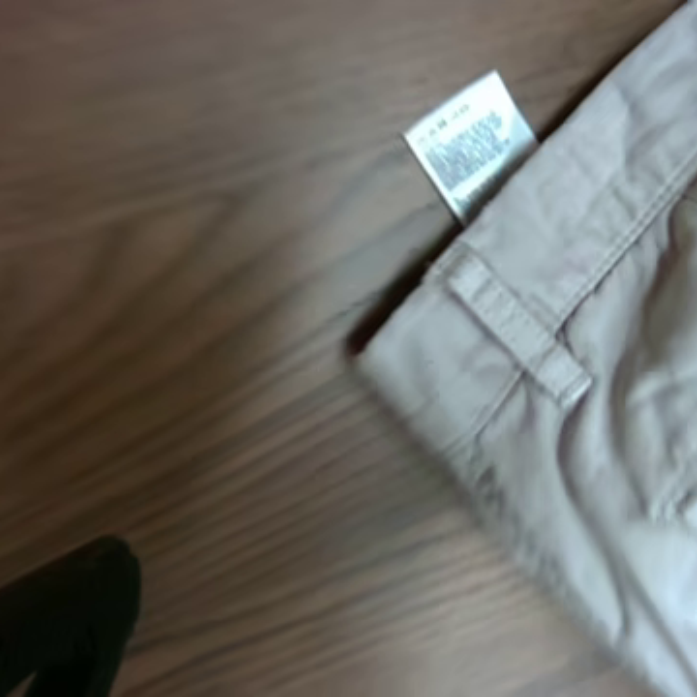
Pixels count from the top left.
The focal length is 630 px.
Estimate the camera's range to the white label. (in centimeters)
Answer: 20.3 centimeters
What's the minimum gripper opening that fits around the white label? (in centimeters)
Answer: 3.8 centimeters
